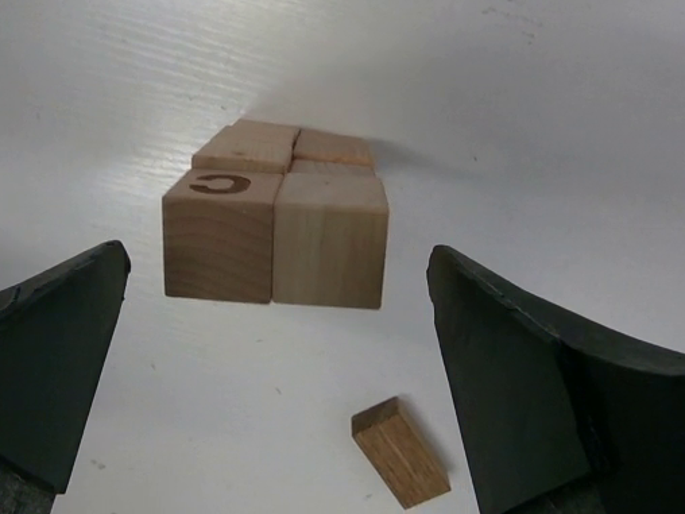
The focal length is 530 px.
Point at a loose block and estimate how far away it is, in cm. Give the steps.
Position in the image: (399, 452)
Endpoints: (376, 469), (424, 438)
Apparent size = sqrt((424 - 376)**2 + (469 - 438)**2) = 57 px
True size ~ 3.2 cm
Depth = focal length * true size / apparent size = 530 * 3.2 / 57 = 29.8 cm
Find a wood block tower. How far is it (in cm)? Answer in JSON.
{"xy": [273, 220], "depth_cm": 13.7}
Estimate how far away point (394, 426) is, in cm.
28.0
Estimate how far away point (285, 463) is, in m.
0.309
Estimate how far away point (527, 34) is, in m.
0.230
